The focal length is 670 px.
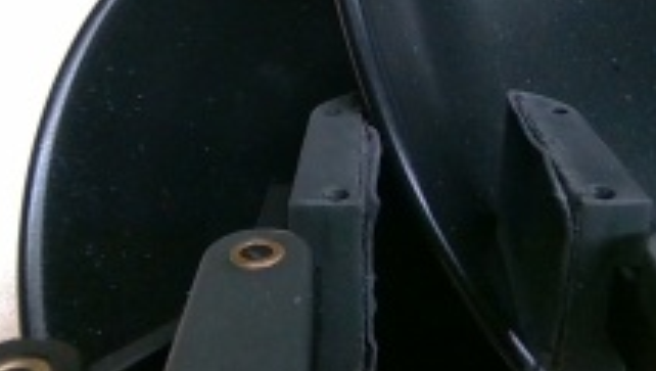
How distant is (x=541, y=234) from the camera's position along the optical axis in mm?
82

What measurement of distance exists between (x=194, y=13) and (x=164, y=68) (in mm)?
16

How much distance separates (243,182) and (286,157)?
0.046 feet

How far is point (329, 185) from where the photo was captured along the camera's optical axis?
0.079 meters

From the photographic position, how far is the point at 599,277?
7.5cm

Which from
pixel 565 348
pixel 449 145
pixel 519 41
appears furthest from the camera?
pixel 519 41

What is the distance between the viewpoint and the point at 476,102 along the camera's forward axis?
0.118 meters

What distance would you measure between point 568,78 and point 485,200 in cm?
5.1

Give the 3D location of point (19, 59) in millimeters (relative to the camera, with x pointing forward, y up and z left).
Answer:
(160, 30, 72)

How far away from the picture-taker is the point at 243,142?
14.7cm

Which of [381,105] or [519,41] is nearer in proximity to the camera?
[381,105]

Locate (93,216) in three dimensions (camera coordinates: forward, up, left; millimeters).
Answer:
(117, -5, 39)

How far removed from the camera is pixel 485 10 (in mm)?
130

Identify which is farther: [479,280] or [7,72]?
[7,72]

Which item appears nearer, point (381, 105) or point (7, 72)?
point (381, 105)

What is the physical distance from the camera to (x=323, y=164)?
0.084 metres

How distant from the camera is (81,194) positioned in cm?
11.6

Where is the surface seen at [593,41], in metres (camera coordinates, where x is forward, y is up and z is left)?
(0.145, 0.033, -0.061)

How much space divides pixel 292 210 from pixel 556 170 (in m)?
0.032

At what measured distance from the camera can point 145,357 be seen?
6.9 cm

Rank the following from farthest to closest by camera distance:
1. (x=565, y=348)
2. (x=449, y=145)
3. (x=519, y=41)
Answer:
(x=519, y=41) → (x=449, y=145) → (x=565, y=348)

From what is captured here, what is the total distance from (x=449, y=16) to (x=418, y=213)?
0.048m

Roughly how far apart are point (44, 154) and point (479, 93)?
76 millimetres
